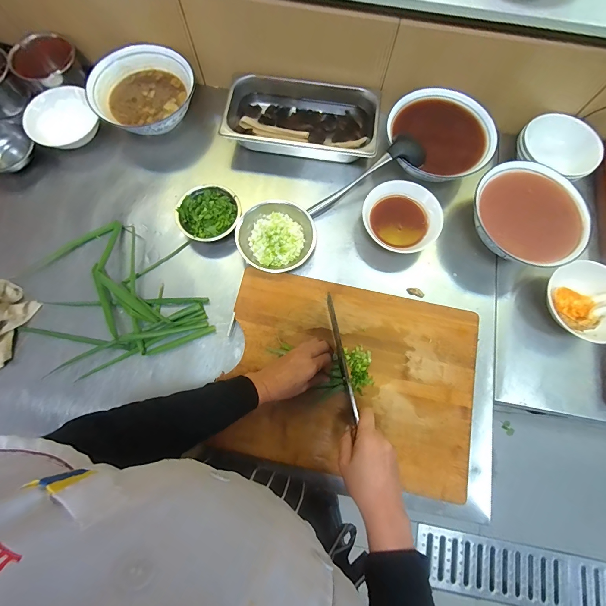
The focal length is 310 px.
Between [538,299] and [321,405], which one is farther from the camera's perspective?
[538,299]

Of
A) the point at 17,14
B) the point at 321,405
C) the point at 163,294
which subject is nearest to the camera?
the point at 321,405

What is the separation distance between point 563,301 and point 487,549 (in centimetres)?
114.1

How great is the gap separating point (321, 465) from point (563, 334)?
1.761 ft

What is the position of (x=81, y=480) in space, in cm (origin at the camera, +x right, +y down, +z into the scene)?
(-14.7, 11.7, 20.7)

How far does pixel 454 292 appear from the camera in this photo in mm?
626

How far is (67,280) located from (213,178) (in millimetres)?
361

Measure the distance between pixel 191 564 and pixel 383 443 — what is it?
277mm

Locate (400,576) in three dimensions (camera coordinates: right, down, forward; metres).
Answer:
(0.103, 0.288, 0.330)

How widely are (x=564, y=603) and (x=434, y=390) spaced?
1.348 meters

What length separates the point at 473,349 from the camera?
0.573 m

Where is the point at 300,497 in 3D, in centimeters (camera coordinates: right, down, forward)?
(-0.3, 26.4, 42.5)

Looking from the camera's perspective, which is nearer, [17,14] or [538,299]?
[538,299]

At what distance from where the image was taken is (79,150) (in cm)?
69.7

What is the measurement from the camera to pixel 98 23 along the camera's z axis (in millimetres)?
894

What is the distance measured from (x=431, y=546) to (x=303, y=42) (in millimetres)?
1641

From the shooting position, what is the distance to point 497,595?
115.3cm

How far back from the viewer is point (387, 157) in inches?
23.87

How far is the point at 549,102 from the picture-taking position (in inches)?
25.63

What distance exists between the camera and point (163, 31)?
3.377 feet

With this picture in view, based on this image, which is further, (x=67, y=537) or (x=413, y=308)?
(x=413, y=308)

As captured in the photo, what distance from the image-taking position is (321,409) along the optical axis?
53.7cm

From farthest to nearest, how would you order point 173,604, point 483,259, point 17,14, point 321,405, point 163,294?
point 17,14
point 483,259
point 163,294
point 321,405
point 173,604
